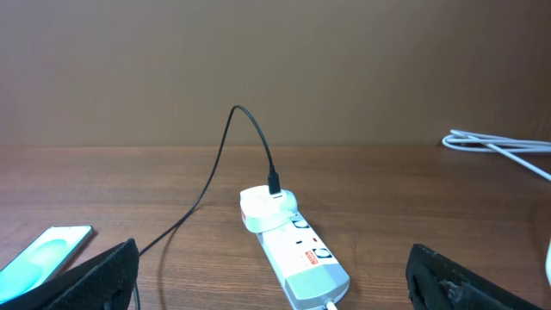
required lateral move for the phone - left
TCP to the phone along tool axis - 0.17 metres
